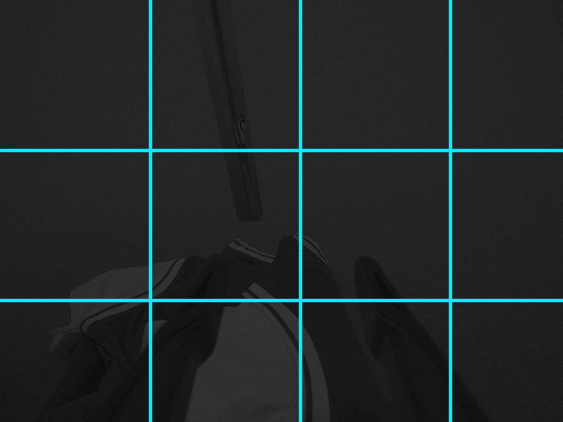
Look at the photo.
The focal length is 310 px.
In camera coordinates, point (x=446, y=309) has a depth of 0.253 m.
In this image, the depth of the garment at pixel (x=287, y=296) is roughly 0.249 m.
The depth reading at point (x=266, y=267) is 0.287 m.
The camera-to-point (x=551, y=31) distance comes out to 0.549 m.
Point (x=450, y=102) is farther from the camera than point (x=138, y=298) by 0.349 m.
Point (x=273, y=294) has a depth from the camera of 0.255 m.
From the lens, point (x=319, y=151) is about 0.720 m away.
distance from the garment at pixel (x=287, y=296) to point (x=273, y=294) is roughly 0.013 m
